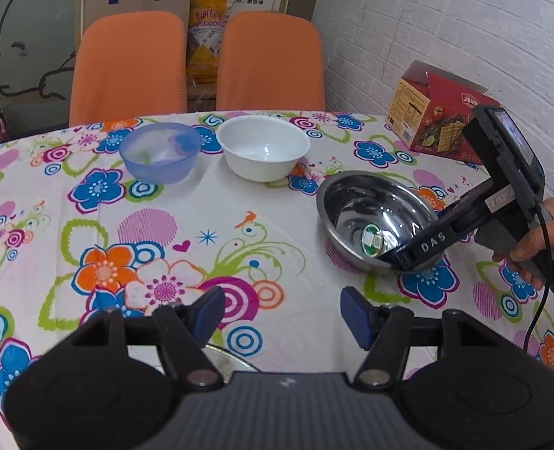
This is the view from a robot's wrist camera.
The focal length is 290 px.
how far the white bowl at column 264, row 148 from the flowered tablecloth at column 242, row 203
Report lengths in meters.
A string stretched from the white bowl at column 264, row 148 to the flowered tablecloth at column 242, row 203 would measure 0.111m.
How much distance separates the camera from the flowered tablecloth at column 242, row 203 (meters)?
The flowered tablecloth at column 242, row 203 lies at roughly 0.327m from the camera.
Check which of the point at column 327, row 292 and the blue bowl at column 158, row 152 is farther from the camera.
In terms of distance to the camera, between the point at column 327, row 292 and the blue bowl at column 158, row 152 the larger belongs to the blue bowl at column 158, row 152.
